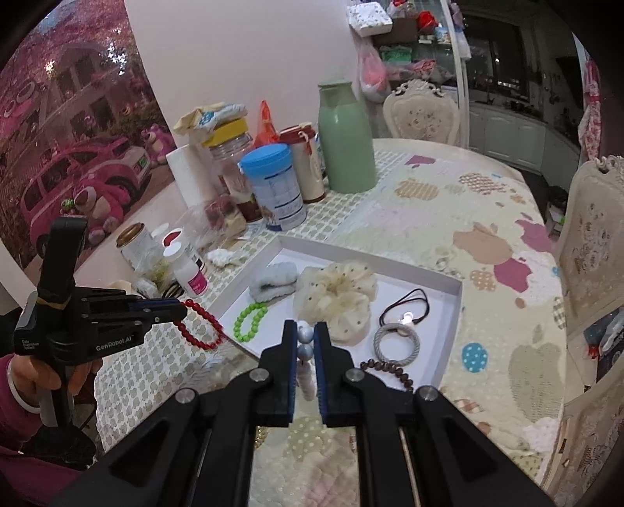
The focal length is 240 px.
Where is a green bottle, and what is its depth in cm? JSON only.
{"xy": [343, 122], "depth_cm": 45.9}
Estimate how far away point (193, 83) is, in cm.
45.4
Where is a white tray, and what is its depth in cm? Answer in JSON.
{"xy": [397, 279], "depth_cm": 34.9}
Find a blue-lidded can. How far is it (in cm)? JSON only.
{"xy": [267, 166], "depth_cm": 41.9}
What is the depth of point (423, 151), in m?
0.691
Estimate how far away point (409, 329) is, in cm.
27.3
